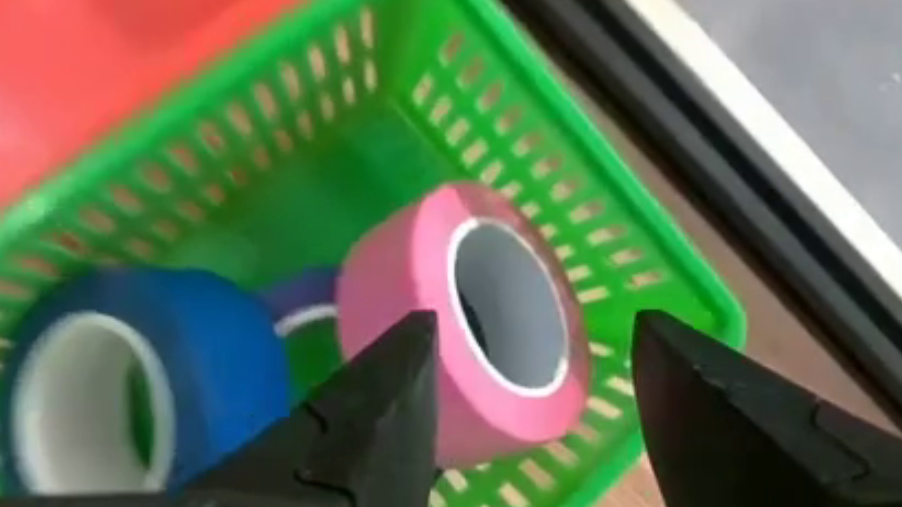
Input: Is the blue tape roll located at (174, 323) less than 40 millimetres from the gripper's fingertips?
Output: no
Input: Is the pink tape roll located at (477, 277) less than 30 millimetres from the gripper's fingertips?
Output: no
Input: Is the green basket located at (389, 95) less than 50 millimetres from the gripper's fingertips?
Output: no
